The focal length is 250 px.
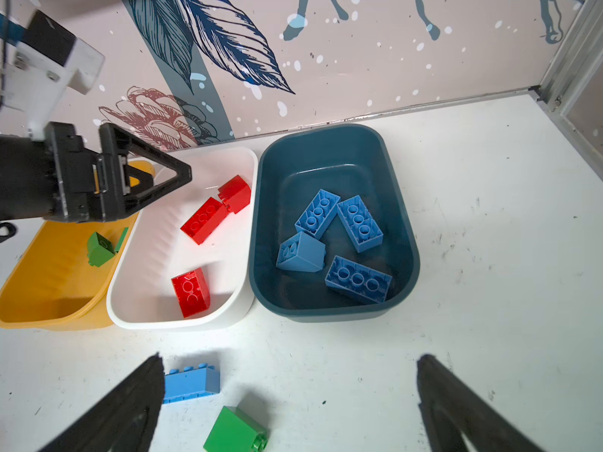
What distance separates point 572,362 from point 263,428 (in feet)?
0.912

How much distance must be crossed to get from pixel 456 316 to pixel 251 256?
8.52 inches

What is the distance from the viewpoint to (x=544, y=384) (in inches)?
8.90

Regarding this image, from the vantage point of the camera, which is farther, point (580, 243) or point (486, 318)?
point (580, 243)

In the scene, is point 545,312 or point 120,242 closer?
point 545,312

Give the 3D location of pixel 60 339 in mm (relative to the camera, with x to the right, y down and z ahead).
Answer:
(-324, 142, 328)

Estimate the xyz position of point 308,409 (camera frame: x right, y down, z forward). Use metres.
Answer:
(0.006, 0.163, 0.244)

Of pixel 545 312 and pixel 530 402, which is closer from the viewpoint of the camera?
pixel 530 402

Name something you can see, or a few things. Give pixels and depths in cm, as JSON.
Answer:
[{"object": "loose blue lego", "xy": [190, 381], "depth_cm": 24.4}, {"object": "green lego", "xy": [236, 430], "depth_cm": 21.8}]

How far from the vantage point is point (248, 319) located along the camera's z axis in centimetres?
29.9

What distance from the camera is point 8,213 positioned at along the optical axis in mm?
167

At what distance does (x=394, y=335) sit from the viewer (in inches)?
10.43

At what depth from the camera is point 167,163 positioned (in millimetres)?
227

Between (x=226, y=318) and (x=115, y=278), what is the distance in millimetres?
141

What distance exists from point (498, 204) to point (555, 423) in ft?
0.682

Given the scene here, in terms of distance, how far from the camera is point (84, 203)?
181mm

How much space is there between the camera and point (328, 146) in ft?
1.223

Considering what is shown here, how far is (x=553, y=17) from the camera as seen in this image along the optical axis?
1.218 feet
